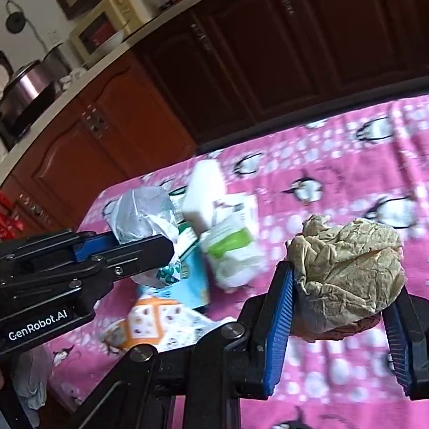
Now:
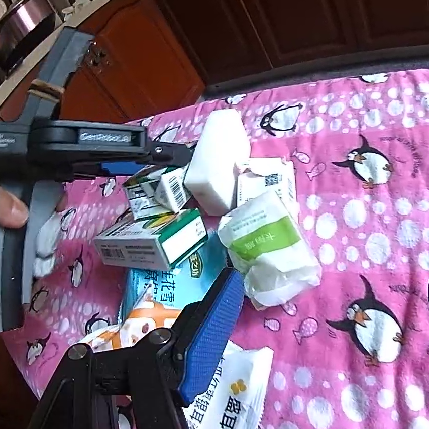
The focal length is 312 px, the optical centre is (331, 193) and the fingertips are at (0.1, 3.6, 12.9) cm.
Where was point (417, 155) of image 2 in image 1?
[340, 177]
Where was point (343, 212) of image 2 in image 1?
[288, 224]
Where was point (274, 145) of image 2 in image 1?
[243, 185]
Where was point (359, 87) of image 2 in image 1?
[304, 133]
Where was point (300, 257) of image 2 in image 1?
[251, 251]
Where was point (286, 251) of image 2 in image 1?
[243, 249]
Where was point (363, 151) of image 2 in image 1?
[303, 180]
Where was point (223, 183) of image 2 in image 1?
[206, 211]
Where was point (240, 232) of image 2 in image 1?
[214, 241]
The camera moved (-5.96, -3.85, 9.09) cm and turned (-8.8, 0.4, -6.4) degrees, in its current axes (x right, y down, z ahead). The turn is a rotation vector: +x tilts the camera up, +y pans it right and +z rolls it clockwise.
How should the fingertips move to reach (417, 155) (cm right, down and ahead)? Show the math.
In image 1: (340, 177)
Lens distortion: small
With the camera's turn undone = (340, 177) rotated by (8.8, -0.4, 6.4) degrees = (342, 129)
Disparity in x = 342 - 417 = -75 px
Pixels from centre = 342 - 331 = 11 px
Depth = (focal length * move right - pixels from centre * move ahead) / disparity = (312 * (-5.96) - 11 * 9.09) / (-75) = (-1859.52 - 99.99) / (-75) = -1959.51 / (-75) = 26.1 cm
Right of the camera ≈ 7.4 cm
Down from the camera ≈ -3.2 cm
From the fingertips = (right, down, depth) - fingertips = (7.4, -3.2, 26.1) - (0.1, 3.6, 12.9) = (7.3, -6.8, 13.2) cm
If I closed now, would that point be between the fingertips? no
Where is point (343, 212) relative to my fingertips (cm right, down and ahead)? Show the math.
In image 1: (288, 224)
Lens distortion: small
With the camera's turn undone = (288, 224) rotated by (8.8, -0.4, 6.4) degrees = (285, 171)
Disparity in x = 285 - 343 = -58 px
Pixels from centre = 285 - 331 = -46 px
Depth = (focal length * move right - pixels from centre * move ahead) / disparity = (312 * (-5.96) - (-46) * 9.09) / (-58) = (-1859.52 - (-418.14)) / (-58) = -1441.38 / (-58) = 24.9 cm
Right of the camera = (x - centre x) * depth / focal length = (343 - 331) * 24.9 / 312 = 1.0 cm
Down from the camera = (y - centre y) * depth / focal length = (212 - 193) * 24.9 / 312 = 1.5 cm
From the fingertips = (right, down, depth) - fingertips = (1.0, 1.5, 24.9) - (0.1, 3.6, 12.9) = (0.9, -2.1, 12.0) cm
If I closed now, would that point be between the fingertips? no
